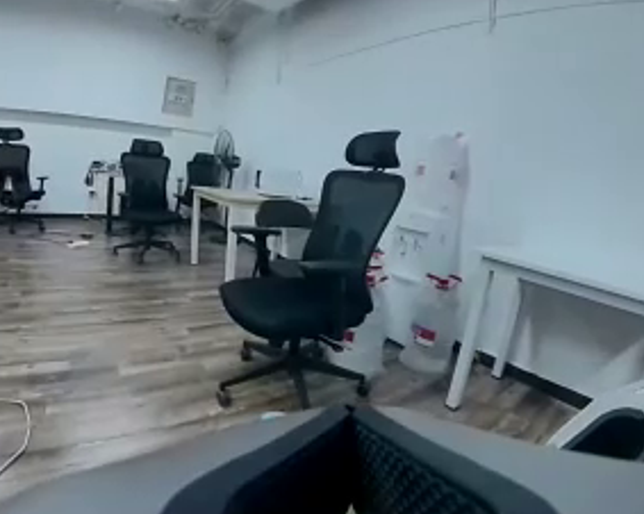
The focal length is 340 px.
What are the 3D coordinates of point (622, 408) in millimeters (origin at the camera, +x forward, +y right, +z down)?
(173, 201, 105)

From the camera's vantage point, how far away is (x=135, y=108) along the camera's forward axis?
4.130 metres

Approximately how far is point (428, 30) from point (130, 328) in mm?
2672

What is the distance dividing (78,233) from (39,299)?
6.862ft

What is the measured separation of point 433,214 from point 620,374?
4.170 ft

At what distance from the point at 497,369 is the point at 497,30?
1998 millimetres

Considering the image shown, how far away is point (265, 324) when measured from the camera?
111.7cm

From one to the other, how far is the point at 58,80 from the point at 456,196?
4.799 meters

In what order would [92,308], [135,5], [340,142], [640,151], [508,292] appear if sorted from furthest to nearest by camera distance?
[135,5]
[340,142]
[92,308]
[508,292]
[640,151]

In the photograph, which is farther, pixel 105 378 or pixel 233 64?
pixel 233 64

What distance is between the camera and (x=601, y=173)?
1.316 m

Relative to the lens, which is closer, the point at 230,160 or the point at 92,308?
the point at 92,308

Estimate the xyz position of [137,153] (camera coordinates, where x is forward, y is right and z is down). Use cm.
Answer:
(305.8, -181.7, -100.6)

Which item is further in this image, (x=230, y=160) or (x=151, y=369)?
(x=230, y=160)

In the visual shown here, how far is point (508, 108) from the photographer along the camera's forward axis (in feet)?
5.435

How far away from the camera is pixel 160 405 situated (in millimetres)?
1215

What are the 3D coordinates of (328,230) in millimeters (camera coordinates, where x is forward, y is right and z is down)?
(1540, 30, -119)

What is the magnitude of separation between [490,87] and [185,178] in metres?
4.286

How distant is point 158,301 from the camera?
2177 millimetres

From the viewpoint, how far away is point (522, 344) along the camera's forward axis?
1.658 m

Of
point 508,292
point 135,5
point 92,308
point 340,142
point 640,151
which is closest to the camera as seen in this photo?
point 640,151

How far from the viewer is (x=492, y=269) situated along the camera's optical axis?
1267mm

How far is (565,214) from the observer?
147.5 centimetres
